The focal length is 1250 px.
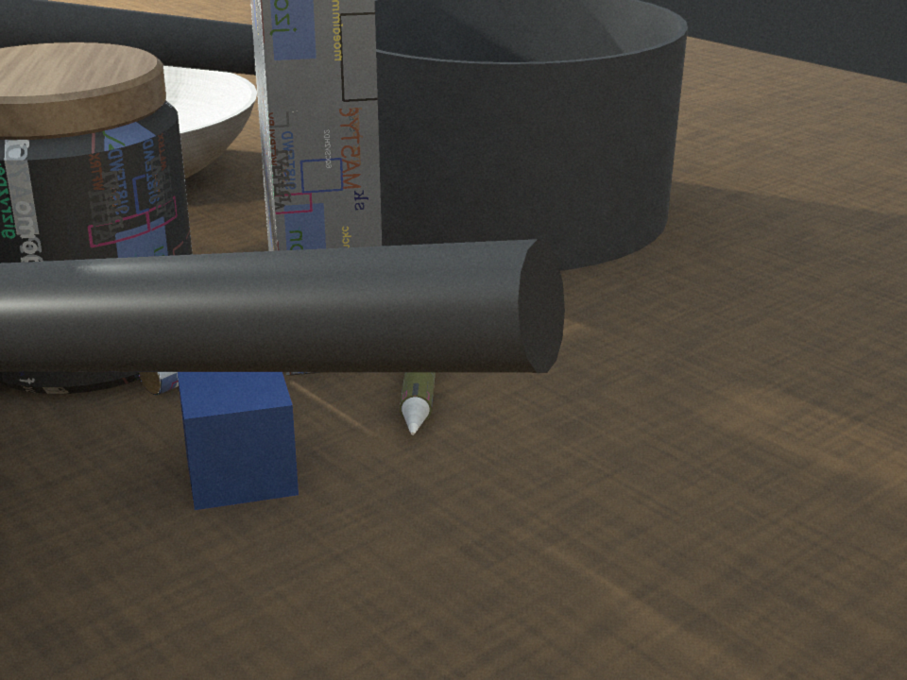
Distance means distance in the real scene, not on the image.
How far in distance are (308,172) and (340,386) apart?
0.081 metres

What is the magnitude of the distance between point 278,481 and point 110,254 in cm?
10.8

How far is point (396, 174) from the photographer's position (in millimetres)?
557

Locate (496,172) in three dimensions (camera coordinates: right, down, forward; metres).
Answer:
(0.019, -0.072, 0.539)

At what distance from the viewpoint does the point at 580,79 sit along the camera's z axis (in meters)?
0.525

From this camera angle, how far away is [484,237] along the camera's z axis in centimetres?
55.3

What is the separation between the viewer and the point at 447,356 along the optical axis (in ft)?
0.663

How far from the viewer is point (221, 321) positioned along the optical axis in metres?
0.216

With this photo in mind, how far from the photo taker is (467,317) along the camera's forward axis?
7.77 inches

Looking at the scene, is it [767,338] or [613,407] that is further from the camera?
[767,338]

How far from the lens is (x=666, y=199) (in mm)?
600

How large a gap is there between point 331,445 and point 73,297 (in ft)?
0.667

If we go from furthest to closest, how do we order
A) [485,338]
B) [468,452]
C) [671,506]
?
[468,452] → [671,506] → [485,338]

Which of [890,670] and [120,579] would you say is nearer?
[890,670]

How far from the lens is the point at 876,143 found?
0.735 meters

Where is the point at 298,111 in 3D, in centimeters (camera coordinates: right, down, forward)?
(-5.3, -7.8, 42.9)

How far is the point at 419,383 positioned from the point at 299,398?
4.6 cm
